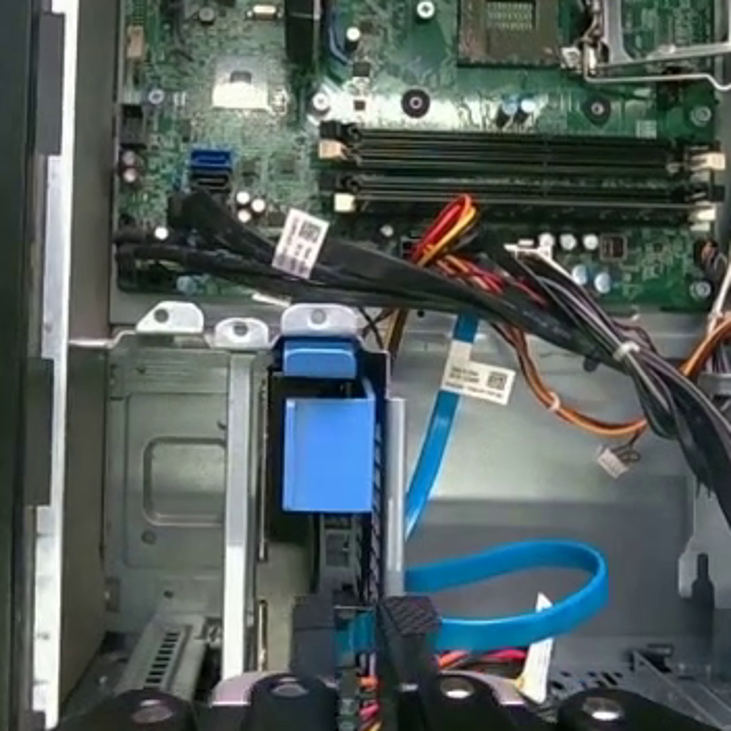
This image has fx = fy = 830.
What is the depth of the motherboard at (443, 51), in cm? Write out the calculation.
Actual size ≈ 22.0 cm
Endpoints: (123, 41), (680, 60)
Apparent size = √((680 − 123)² + (60 − 41)²) = 557 px
Distance from the camera = focal length × actual size / apparent size = 830 × 22.0 / 557 = 32.8 cm
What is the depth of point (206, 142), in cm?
33.3
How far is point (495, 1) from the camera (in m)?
0.338
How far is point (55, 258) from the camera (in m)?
0.180
